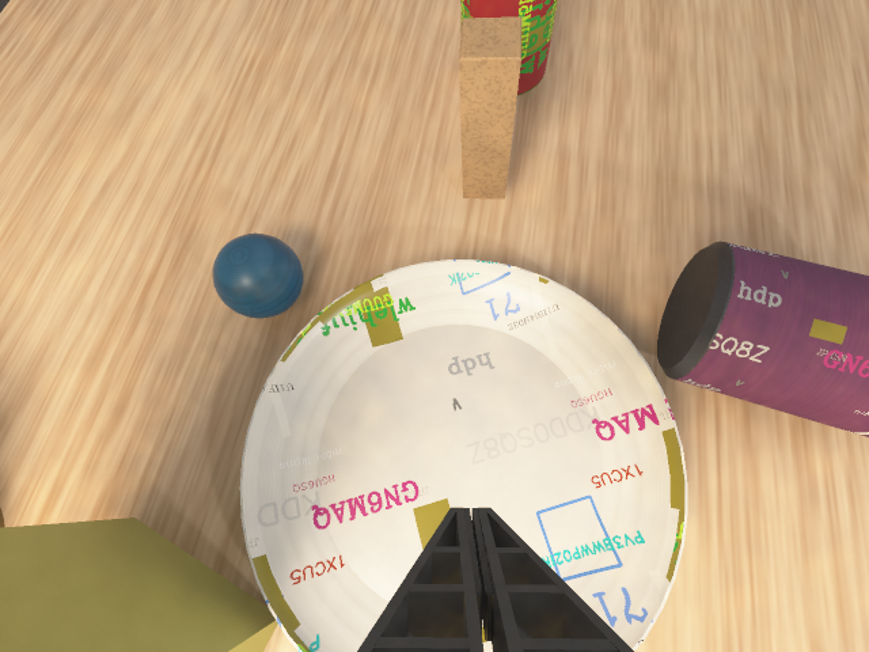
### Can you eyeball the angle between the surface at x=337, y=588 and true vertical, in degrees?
64°

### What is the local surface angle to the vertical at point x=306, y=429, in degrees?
64°

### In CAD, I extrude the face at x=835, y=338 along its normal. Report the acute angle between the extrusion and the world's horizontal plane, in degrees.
67°

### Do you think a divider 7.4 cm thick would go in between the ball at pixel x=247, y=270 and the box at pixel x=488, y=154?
Yep

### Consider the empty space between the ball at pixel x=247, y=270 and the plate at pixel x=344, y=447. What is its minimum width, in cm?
2.0 cm

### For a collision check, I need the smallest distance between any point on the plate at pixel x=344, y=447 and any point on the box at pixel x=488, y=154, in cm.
6.3 cm

